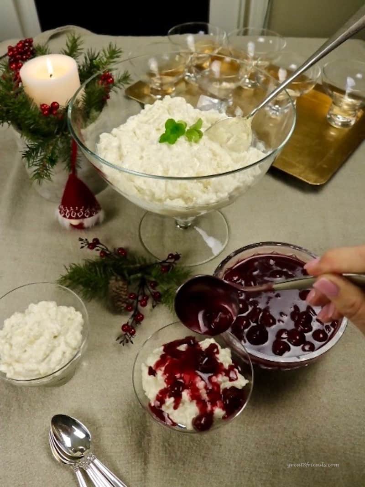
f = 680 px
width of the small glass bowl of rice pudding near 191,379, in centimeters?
10.8 cm.
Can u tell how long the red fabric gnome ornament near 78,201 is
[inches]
4.0 in.
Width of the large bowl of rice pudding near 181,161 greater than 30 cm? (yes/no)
No.
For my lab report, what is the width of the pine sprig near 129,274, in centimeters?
11.9 cm.
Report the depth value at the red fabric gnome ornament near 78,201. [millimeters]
768 mm.
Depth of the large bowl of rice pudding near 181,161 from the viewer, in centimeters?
68.0 cm.
